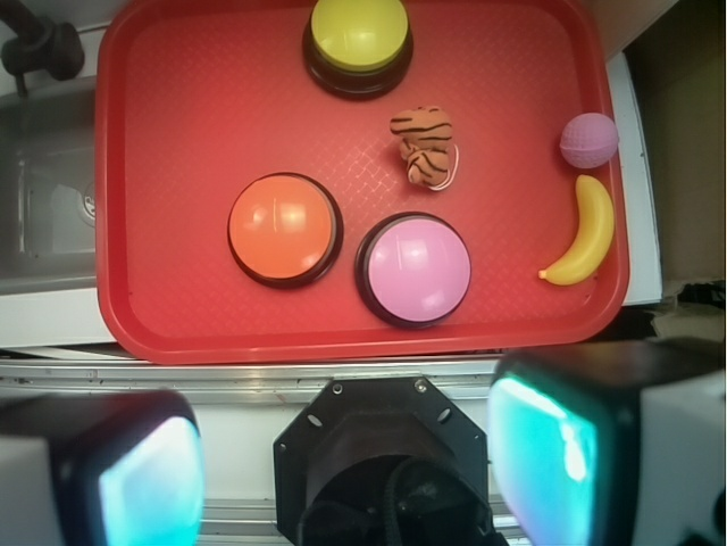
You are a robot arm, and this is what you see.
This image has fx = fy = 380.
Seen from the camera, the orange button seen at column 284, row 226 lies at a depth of 26.0 centimetres.
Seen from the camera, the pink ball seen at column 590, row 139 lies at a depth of 25.9 centimetres.
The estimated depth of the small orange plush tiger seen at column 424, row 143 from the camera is 25.6 centimetres.
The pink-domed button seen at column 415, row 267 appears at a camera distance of 25.8 centimetres.
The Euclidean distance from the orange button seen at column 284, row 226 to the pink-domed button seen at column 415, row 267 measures 9.4 centimetres.
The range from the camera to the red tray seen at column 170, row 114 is 29.3 centimetres.
